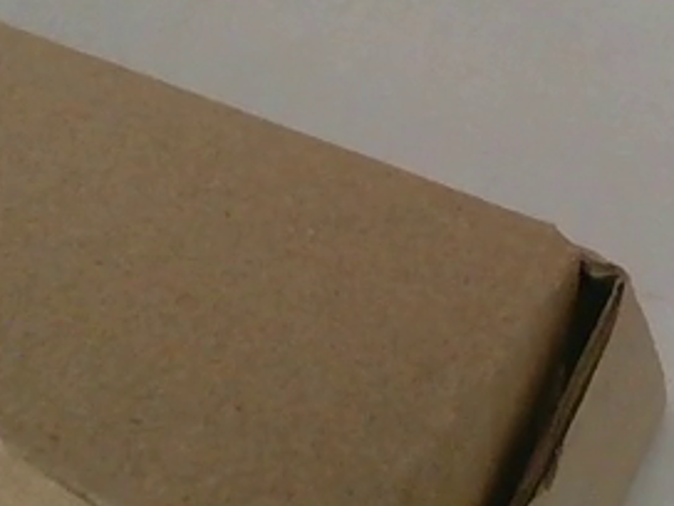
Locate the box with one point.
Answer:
(95, 264)

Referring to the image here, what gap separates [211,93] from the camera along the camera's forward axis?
311mm

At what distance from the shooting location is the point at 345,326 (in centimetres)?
9.5

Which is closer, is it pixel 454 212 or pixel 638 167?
pixel 454 212

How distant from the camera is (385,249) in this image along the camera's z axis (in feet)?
0.330

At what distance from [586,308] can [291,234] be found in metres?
0.031

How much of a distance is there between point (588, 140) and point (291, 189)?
0.181 metres

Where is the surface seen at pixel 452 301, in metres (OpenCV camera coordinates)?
(0.011, 0.005, 0.095)

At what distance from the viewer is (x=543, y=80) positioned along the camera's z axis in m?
0.279

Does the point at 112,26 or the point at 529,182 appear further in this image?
the point at 112,26

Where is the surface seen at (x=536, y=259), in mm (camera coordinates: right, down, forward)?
(20, 1, 96)

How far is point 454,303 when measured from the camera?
0.095m

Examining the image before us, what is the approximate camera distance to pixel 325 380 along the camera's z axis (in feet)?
0.299

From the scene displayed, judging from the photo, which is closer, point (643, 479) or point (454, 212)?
point (454, 212)

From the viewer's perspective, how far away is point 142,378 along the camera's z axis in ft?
0.305

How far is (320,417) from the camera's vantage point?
0.290 ft

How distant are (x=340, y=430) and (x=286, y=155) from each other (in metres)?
0.036

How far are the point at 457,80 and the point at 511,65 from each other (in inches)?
0.66
